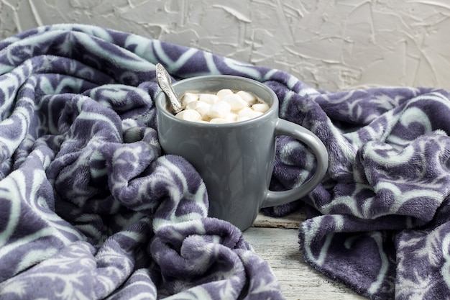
Q1. how far away is the pile of marshmallows from the camera in this shot
Use inches. Format: JSON
A1. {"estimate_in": 22.1}

Q2. Distance of the silver spoon from the lens? Use inches. Format: JSON
A2. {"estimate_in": 22.7}

Q3. Find the depth of the mug handle at x=319, y=170. Use inches. Format: JSON
A3. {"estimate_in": 22.4}

Q4. Estimate, in the real 3D scene, the distance from the mug rim at x=267, y=114 to the pile of marshmallows at x=221, y=106. Use inches. Format: JSON
A4. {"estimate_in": 1.4}

Q5. What distance is the gray ceramic mug from the camera at? Use inches. Format: JSON
A5. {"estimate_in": 21.4}

Q6. How far back from the lens is the mug rim? Use inches. Format: JSON
A6. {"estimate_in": 21.5}

